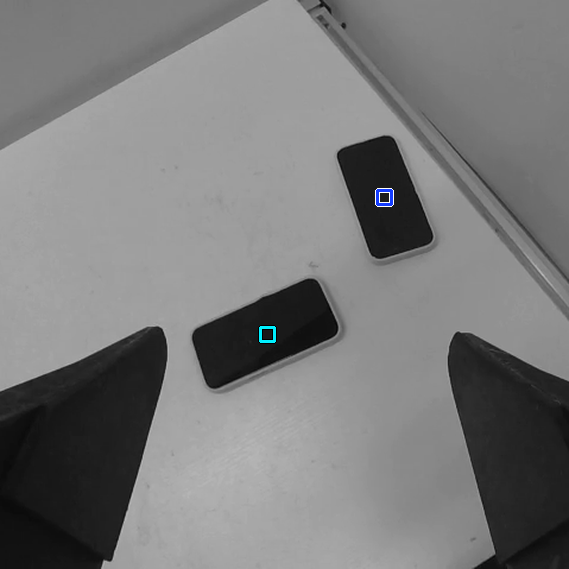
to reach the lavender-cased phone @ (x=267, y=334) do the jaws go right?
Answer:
no
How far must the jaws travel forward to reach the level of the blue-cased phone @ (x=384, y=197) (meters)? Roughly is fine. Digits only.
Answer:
0.32
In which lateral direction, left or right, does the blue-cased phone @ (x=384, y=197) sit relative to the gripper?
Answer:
right
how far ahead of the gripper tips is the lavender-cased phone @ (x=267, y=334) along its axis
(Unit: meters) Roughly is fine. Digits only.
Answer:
0.19
